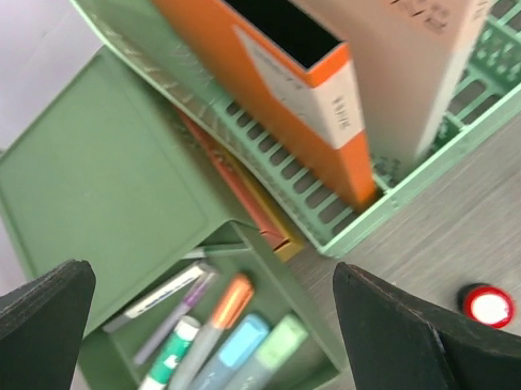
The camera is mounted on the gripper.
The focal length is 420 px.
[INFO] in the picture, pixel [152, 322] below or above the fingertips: below
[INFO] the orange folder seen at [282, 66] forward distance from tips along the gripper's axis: 10.0 cm
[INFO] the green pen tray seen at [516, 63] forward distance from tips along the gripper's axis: 26.7 cm
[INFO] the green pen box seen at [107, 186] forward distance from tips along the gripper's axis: 16.0 cm
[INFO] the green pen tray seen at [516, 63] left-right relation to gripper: right
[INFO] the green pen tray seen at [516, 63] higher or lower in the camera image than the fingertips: higher
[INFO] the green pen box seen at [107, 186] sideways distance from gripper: left by 8.8 cm
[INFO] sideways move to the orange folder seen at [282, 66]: right by 3.3 cm
